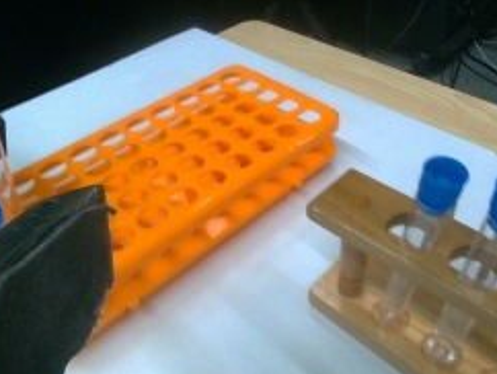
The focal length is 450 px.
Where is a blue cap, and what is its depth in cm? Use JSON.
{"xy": [442, 175], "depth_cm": 16.1}
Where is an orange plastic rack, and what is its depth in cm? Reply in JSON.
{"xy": [204, 157], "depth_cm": 29.9}
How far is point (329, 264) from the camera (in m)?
0.29
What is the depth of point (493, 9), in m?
1.81
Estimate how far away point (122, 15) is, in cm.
121.5
